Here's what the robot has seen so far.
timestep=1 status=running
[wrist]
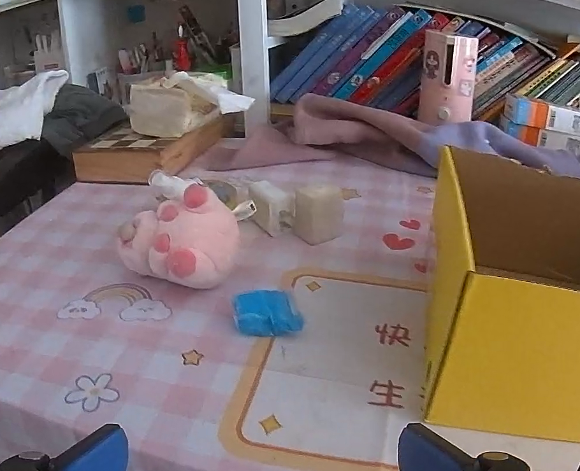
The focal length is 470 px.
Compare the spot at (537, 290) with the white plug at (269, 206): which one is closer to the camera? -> the spot at (537, 290)
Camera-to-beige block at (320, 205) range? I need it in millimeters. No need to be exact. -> 471 mm
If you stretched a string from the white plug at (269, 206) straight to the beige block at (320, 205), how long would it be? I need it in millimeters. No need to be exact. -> 53 mm
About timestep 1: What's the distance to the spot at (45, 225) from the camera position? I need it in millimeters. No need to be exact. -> 539 mm
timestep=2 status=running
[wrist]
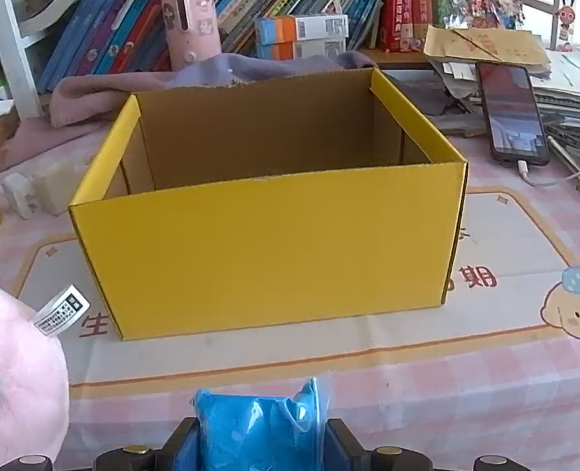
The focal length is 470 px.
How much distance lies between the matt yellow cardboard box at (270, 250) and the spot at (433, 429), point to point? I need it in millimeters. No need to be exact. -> 165 mm
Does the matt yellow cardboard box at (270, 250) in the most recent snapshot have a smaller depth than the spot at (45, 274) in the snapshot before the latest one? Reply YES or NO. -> YES
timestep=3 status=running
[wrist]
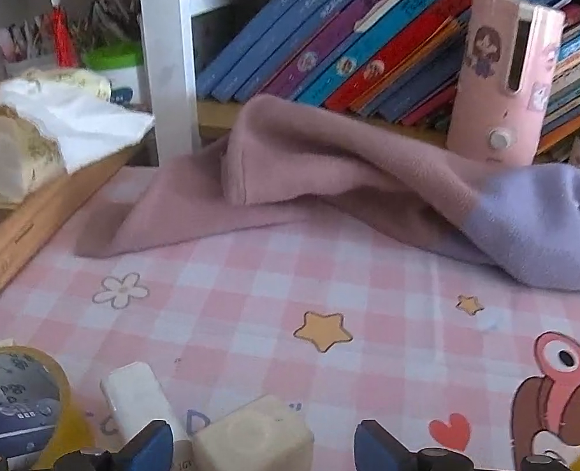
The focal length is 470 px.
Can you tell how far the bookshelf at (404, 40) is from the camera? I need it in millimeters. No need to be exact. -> 443 mm
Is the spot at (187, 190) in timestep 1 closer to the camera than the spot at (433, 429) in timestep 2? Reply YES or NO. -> NO
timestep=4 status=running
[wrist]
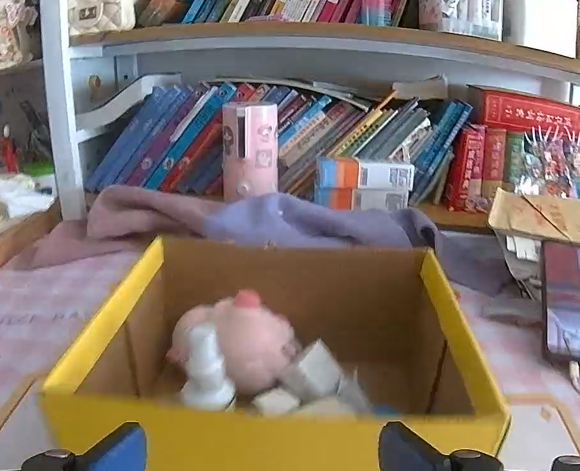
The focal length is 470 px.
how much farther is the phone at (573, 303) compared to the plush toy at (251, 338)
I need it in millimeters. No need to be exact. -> 115 mm
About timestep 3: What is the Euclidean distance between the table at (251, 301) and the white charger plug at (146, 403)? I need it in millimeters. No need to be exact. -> 130 mm
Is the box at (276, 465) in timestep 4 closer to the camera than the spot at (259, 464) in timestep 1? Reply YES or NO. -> YES
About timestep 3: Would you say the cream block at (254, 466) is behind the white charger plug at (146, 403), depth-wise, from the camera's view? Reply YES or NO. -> NO
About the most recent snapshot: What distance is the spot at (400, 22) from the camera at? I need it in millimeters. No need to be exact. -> 702 mm
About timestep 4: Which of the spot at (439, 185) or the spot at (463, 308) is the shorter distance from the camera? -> the spot at (463, 308)
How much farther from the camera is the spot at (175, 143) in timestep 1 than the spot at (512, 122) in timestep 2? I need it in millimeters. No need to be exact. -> 100 mm
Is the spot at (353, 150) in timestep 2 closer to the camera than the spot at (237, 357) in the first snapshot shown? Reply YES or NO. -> NO
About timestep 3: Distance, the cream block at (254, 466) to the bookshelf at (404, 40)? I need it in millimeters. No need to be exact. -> 420 mm
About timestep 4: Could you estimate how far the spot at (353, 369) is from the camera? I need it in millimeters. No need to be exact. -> 430 mm
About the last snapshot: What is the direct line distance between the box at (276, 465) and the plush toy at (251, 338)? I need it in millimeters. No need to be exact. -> 143 mm
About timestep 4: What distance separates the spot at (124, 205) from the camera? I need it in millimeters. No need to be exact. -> 692 mm
